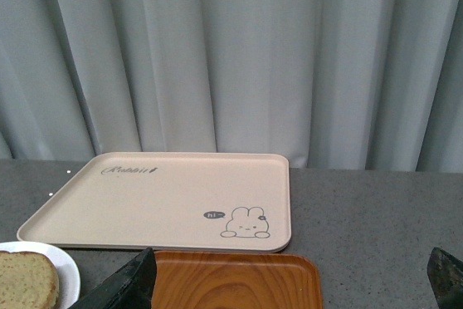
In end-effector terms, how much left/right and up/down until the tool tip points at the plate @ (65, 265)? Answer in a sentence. Shift 9.1 inches left and 7.9 inches down.
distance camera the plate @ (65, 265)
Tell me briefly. Around 14.8 inches.
